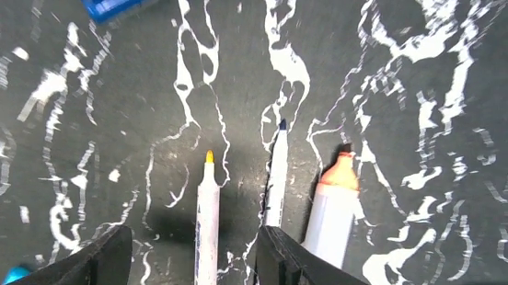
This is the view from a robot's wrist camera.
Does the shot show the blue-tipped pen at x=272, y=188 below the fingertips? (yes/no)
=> no
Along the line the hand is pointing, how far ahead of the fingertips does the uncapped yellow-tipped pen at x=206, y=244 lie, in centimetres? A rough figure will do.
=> 3 cm
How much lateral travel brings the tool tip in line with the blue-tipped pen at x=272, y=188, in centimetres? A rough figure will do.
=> right by 4 cm
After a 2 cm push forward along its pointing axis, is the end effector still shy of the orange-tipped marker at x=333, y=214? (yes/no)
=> yes
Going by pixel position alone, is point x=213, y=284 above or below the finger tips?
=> below
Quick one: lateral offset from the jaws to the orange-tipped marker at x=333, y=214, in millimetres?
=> right by 76 mm
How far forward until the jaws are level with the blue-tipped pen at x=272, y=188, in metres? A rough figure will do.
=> 0.05 m
